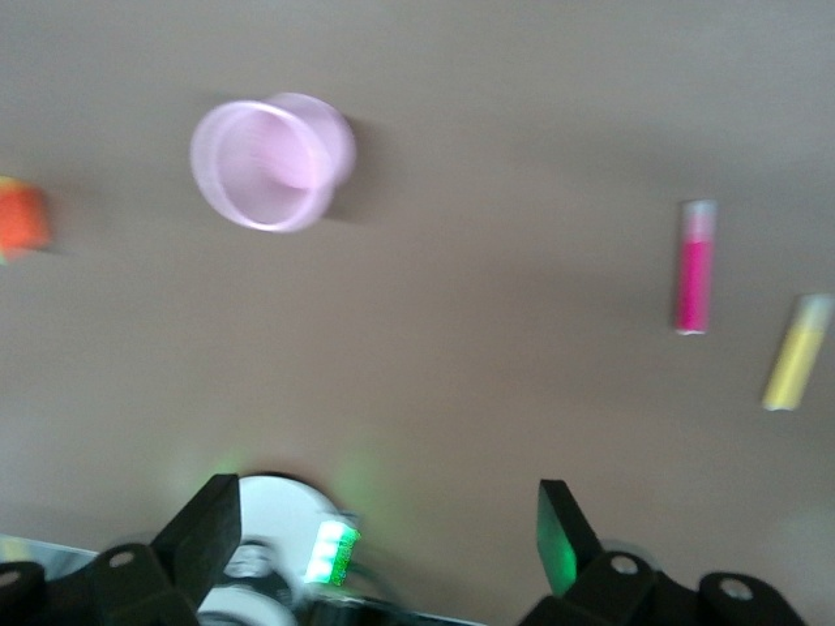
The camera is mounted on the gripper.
Q: State the distance between the gripper fingertips and the pink marker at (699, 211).
A: About 15.9 in
